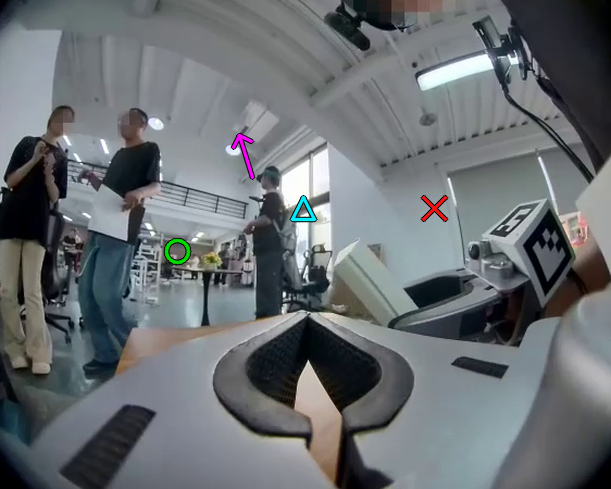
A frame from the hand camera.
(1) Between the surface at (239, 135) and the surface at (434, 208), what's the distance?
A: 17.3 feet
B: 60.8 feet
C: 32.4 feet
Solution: A
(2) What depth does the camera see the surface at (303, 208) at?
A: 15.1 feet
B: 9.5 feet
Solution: A
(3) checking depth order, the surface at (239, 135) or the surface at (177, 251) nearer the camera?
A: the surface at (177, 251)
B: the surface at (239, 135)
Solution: B
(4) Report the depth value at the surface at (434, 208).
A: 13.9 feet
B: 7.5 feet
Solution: B
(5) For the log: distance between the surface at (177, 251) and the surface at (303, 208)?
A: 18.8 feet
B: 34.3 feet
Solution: A
